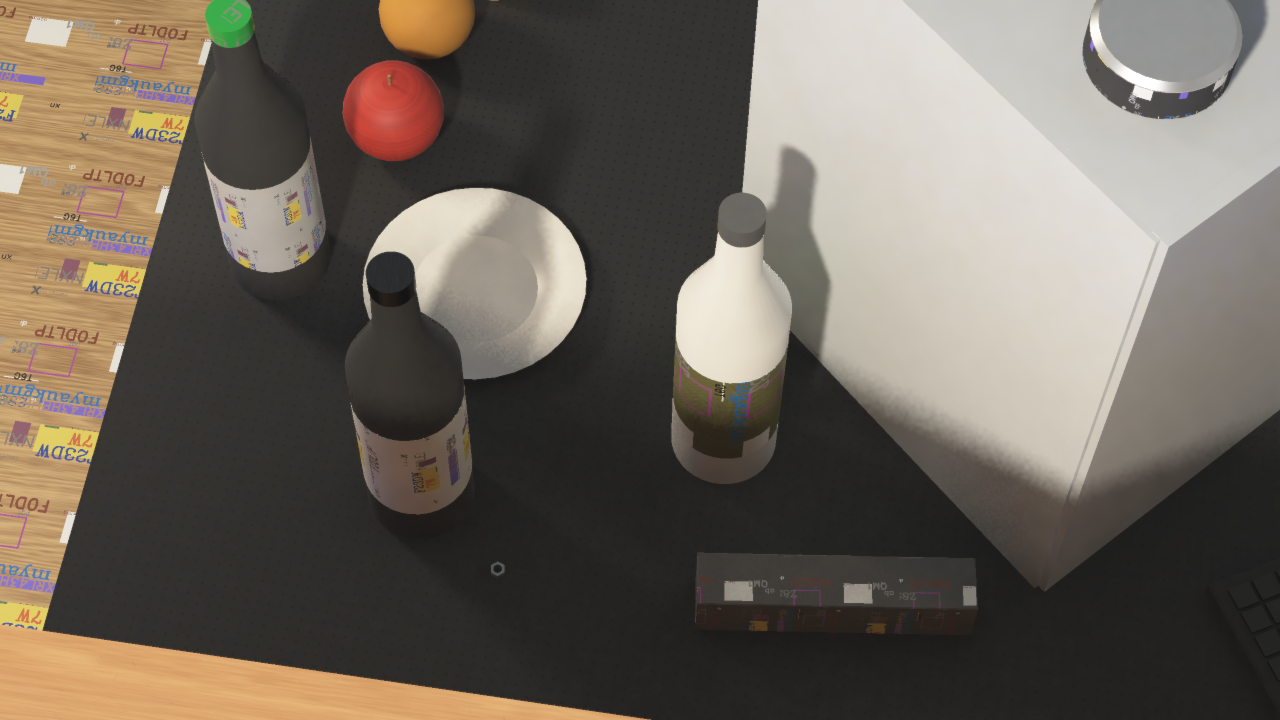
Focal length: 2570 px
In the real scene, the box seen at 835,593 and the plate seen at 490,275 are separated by 0.37 m, point to point.
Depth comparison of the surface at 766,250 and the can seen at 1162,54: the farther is the surface at 766,250.
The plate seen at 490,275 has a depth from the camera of 1.92 m.
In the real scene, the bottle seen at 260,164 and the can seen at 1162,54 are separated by 0.64 m, point to point.
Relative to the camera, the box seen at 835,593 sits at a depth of 1.75 m.
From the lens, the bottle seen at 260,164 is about 1.75 m away.
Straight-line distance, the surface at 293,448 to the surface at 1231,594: 0.67 m.
